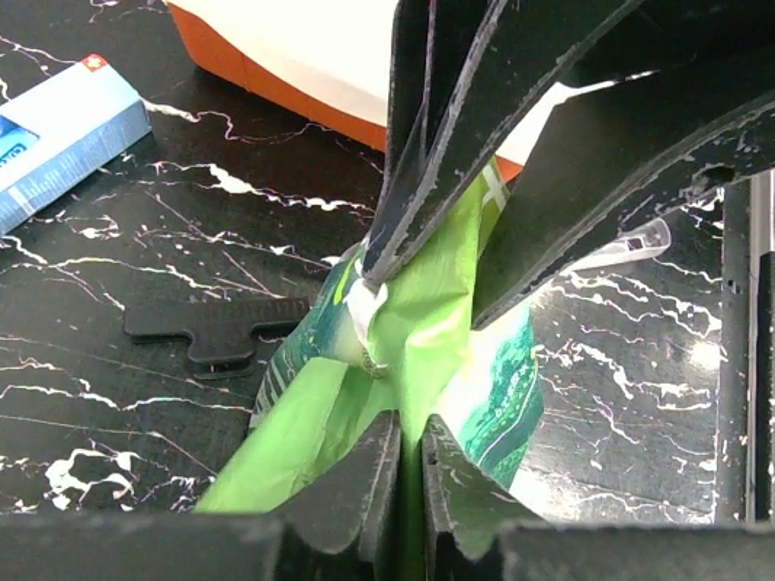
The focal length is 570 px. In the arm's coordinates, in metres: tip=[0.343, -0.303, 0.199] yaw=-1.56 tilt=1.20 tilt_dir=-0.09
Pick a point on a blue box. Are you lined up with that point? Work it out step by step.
Blue box: pixel (83, 116)
Where the gripper would land if it went straight down: (409, 427)
Offset right in the image ≈ -0.151 m
Offset up in the image ≈ 0.187 m
Image right, in the arm's axes = (cos(yaw), sin(yaw)) = (cos(-1.56), sin(-1.56)) = (0.011, -1.000)
Image up, in the arm's axes = (-sin(yaw), cos(yaw)) = (1.000, 0.011)
Move = offset right · image right + offset up · image up = -0.151 · (0.011, -1.000) + 0.187 · (1.000, 0.011) = (0.185, 0.153) m
New position = tip + move = (0.343, -0.303) + (0.185, 0.153) = (0.528, -0.150) m
Distance to move = √(0.185² + 0.153²) = 0.240 m
Lined up (within 0.02 m)? 0.240 ≥ 0.02, so no
